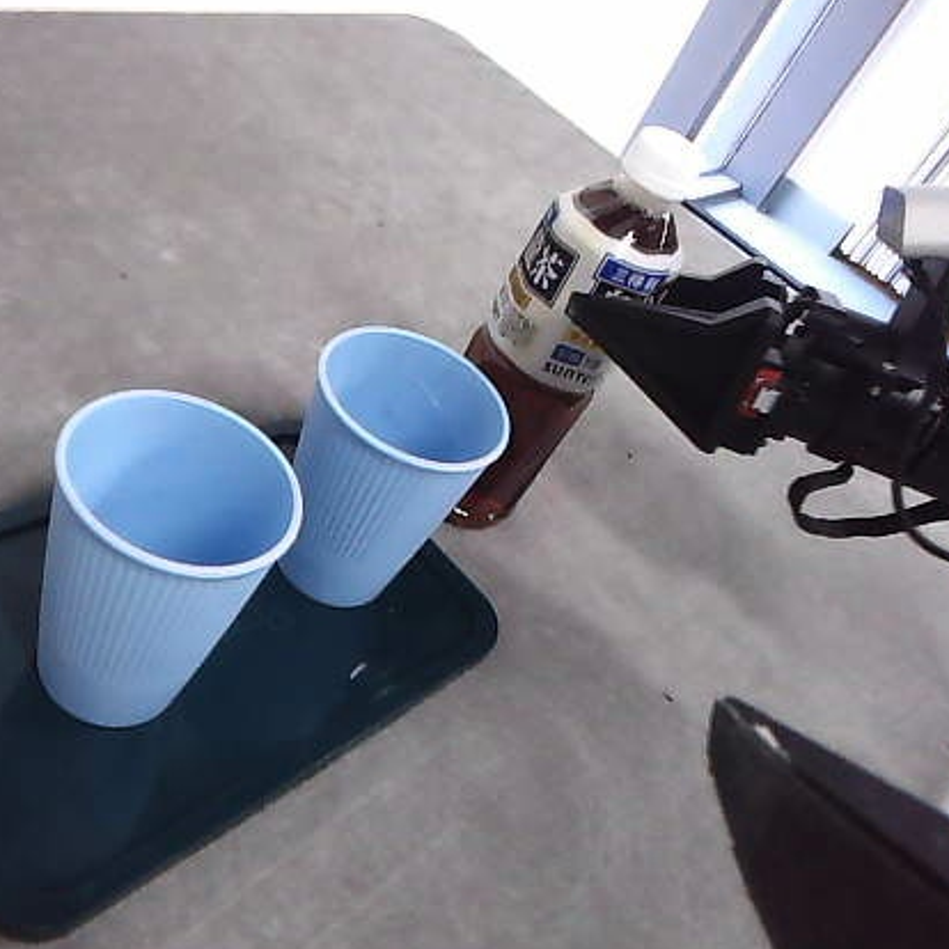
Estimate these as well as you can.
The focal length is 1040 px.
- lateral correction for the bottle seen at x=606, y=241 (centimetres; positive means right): 12
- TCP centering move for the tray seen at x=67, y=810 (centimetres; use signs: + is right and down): -9, 17
